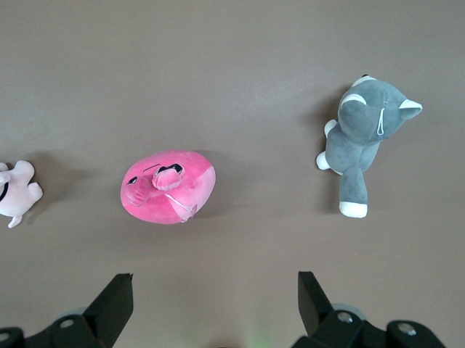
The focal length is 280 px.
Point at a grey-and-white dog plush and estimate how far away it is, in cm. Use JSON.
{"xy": [363, 141], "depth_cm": 52.0}
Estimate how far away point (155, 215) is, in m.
0.528
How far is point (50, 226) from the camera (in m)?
0.656
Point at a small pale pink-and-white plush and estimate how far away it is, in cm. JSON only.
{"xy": [14, 191], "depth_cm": 57.9}
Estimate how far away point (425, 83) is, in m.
0.613
